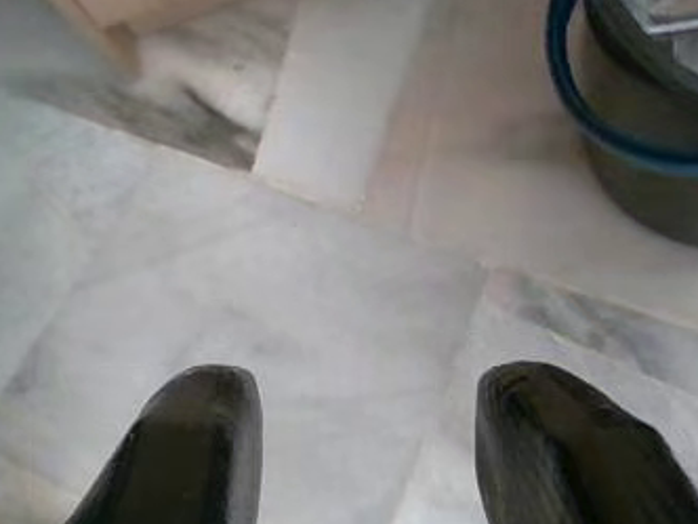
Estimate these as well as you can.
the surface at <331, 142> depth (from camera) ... 804 millimeters
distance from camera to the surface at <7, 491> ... 775 millimeters
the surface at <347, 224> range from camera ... 778 millimeters
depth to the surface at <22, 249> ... 836 millimeters
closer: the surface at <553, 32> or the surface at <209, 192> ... the surface at <553, 32>
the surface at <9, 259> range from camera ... 836 millimeters
